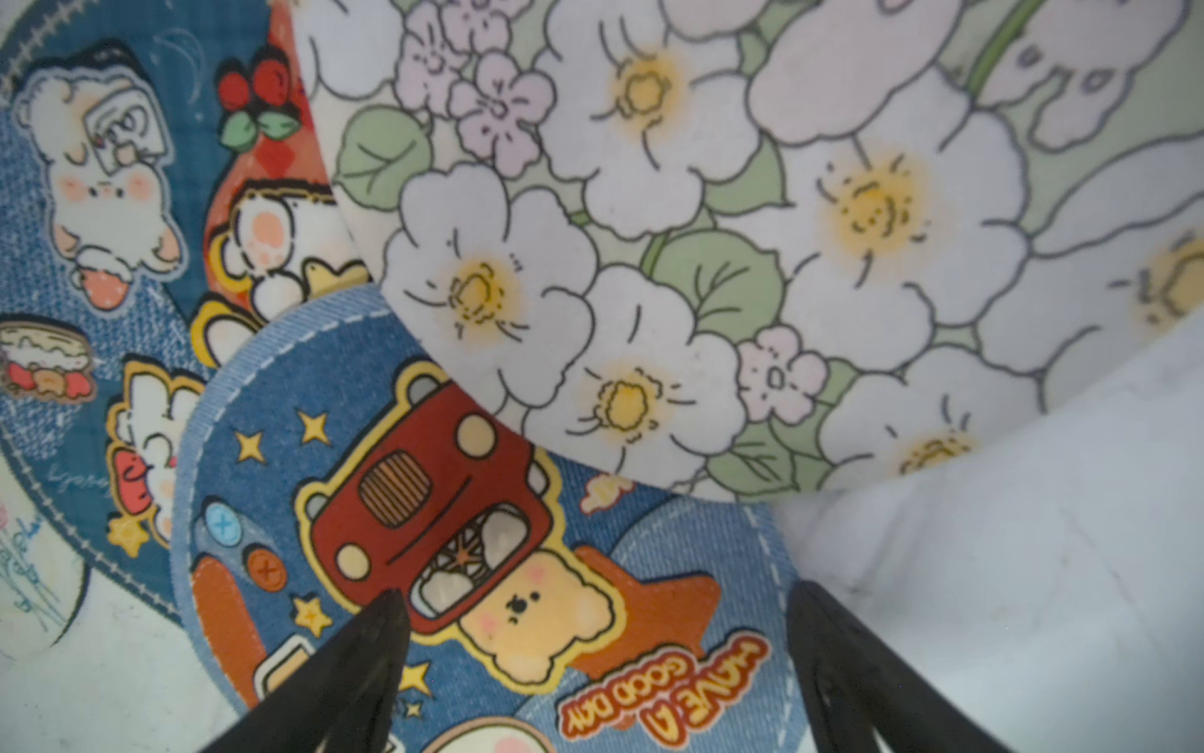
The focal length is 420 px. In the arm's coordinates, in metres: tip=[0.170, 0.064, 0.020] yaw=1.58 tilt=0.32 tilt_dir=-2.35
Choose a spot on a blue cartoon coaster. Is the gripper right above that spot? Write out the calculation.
Blue cartoon coaster: pixel (596, 594)
Spot straight below the gripper: (607, 576)
Error right in the picture ~ -0.003 m
Error up in the picture ~ -0.005 m
Picture right, in the arm's axes = (cos(yaw), sin(yaw)) = (cos(1.58), sin(1.58)) = (-0.009, 1.000)
Picture up, in the arm's axes = (-sin(yaw), cos(yaw)) = (-1.000, -0.009)
Move = error right * picture right + error up * picture up = -0.003 * (-0.009, 1.000) + (-0.005) * (-1.000, -0.009) = (0.005, -0.003) m
Goal = tip + move = (0.170, 0.064) + (0.005, -0.003) = (0.175, 0.061) m
Distance to move = sqrt(0.005**2 + (-0.003)**2) = 0.006 m
Lined up (within 0.02 m)? 0.006 < 0.02, so yes
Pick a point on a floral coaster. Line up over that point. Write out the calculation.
Floral coaster: pixel (762, 260)
Spot straight below the gripper: (607, 576)
Error right in the picture ~ 0.031 m
Error up in the picture ~ 0.072 m
Picture right, in the arm's axes = (cos(yaw), sin(yaw)) = (cos(1.58), sin(1.58)) = (-0.009, 1.000)
Picture up, in the arm's axes = (-sin(yaw), cos(yaw)) = (-1.000, -0.009)
Move = error right * picture right + error up * picture up = 0.031 * (-0.009, 1.000) + 0.072 * (-1.000, -0.009) = (-0.072, 0.030) m
Goal = tip + move = (0.170, 0.064) + (-0.072, 0.030) = (0.098, 0.094) m
Distance to move = sqrt((-0.072)**2 + 0.030**2) = 0.078 m
Lined up before moving (within 0.02 m)? 0.078 >= 0.02, so no
